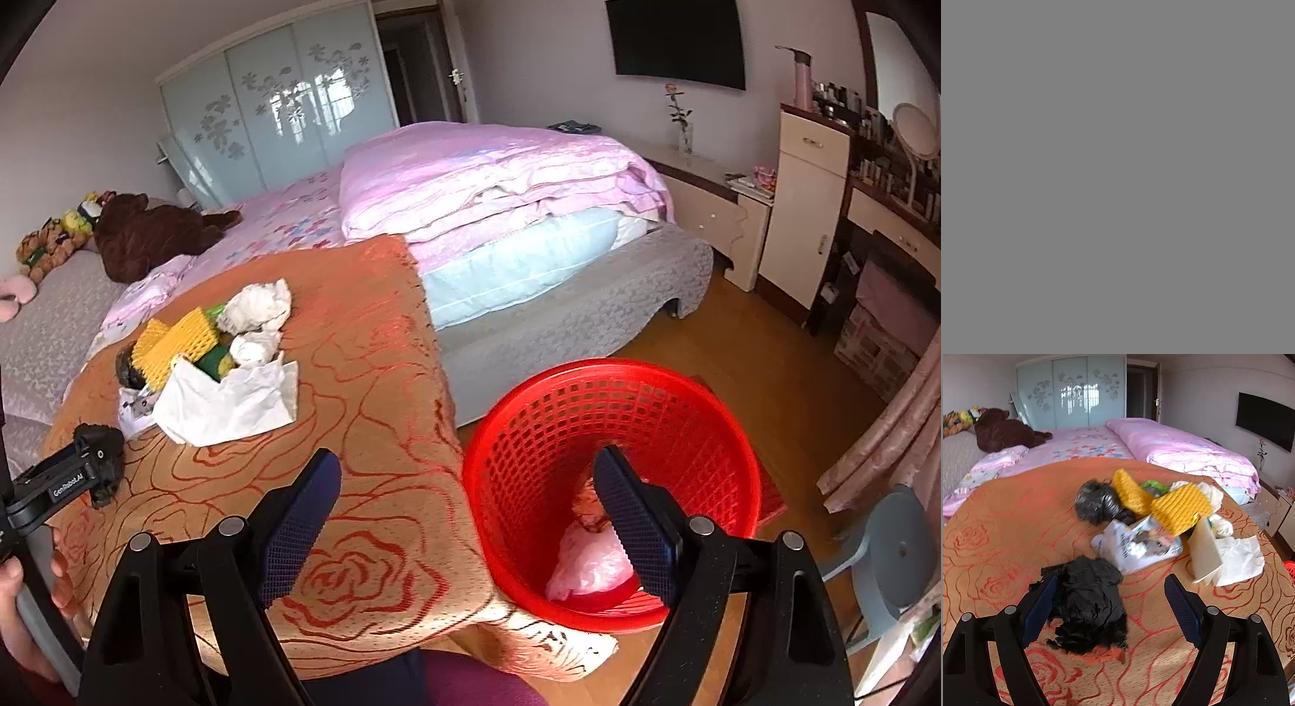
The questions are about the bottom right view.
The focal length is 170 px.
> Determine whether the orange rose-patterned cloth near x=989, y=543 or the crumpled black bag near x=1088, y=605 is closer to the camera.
crumpled black bag
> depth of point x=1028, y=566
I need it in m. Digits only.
0.157
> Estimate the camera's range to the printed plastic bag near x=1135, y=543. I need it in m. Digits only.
0.145
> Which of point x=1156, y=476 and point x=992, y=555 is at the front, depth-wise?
point x=992, y=555
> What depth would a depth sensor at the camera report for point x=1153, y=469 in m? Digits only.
0.393
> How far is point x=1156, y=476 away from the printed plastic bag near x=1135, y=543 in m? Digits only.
0.249
